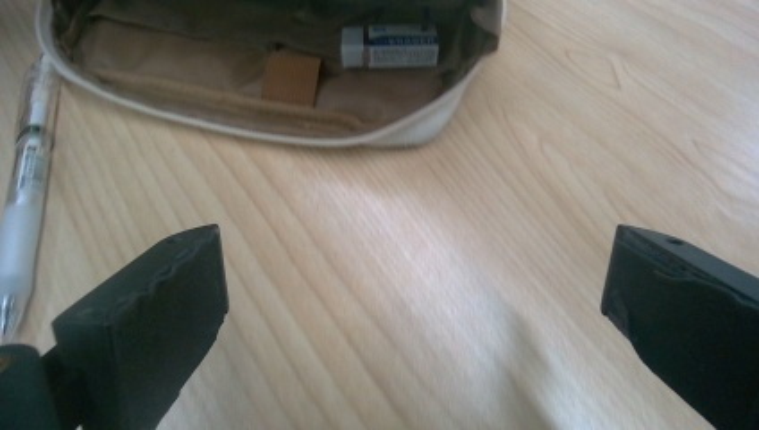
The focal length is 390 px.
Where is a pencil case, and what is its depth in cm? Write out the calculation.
Position in the image: (256, 68)
Edges: (59, 73), (475, 73)
Apparent size = 475 - 59 = 416 px
Actual size: about 19.2 cm
Depth = focal length * actual size / apparent size = 390 * 19.2 / 416 = 18.0 cm
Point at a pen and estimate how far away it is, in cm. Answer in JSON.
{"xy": [34, 126], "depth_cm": 17.6}
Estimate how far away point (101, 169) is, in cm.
17.2
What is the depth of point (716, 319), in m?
0.06
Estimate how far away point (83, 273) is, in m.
0.15
